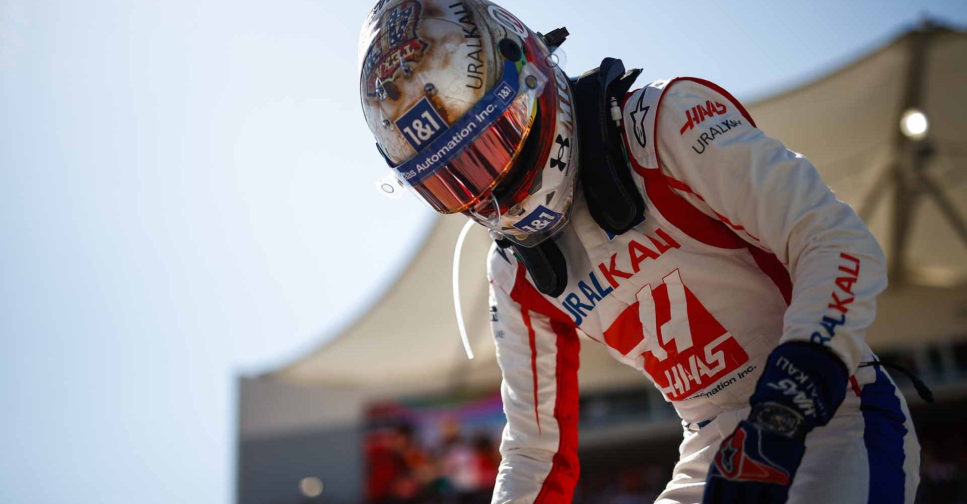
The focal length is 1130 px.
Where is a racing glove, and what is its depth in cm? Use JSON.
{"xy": [777, 426], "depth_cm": 116.5}
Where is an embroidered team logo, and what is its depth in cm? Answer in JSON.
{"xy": [678, 341], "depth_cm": 146.2}
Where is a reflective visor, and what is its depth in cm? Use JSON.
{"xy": [476, 144], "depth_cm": 146.2}
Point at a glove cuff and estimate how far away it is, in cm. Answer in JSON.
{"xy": [798, 389], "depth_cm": 117.5}
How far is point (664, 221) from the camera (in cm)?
143.8
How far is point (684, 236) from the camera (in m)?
1.433
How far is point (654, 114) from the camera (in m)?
1.410
